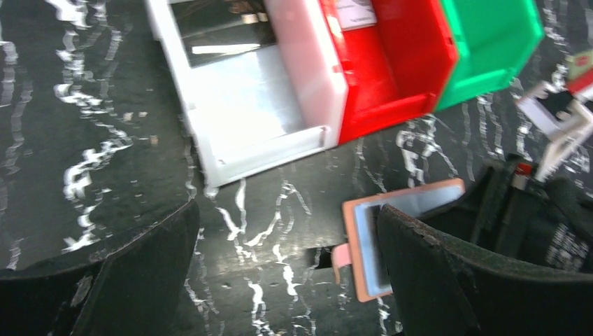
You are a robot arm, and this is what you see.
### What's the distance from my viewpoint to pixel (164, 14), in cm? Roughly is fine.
20 cm

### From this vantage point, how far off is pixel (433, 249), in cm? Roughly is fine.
9 cm

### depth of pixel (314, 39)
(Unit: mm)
235 mm

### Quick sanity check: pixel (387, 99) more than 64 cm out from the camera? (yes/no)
no

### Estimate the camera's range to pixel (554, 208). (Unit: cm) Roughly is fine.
20 cm

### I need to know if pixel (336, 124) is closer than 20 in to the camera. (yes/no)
yes

